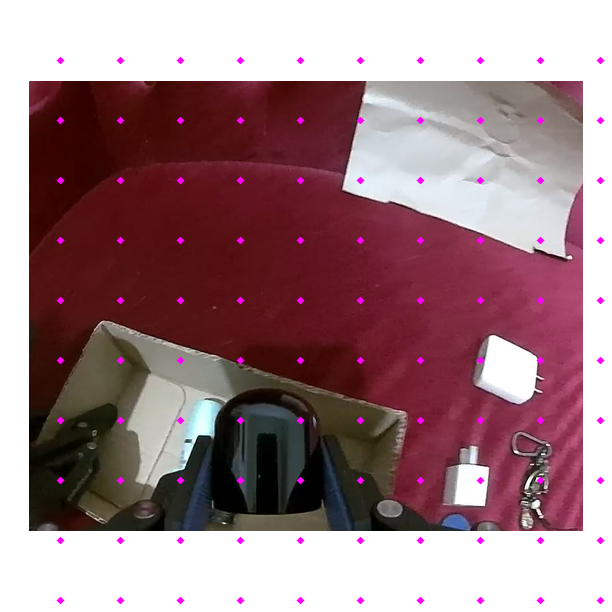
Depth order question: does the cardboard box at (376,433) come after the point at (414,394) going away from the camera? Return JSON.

{"result": false}

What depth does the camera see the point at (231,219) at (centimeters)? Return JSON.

{"result_cm": 36.1}

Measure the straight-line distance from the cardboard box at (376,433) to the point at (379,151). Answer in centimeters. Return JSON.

{"result_cm": 31.3}

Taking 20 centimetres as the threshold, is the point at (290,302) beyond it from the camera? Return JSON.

{"result": true}

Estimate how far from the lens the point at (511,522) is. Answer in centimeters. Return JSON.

{"result_cm": 19.3}

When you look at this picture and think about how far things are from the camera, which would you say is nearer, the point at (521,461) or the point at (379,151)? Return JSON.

{"result": "point at (521,461)"}

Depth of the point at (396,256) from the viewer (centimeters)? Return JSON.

{"result_cm": 33.1}

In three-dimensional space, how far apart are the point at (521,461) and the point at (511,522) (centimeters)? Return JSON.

{"result_cm": 5.2}

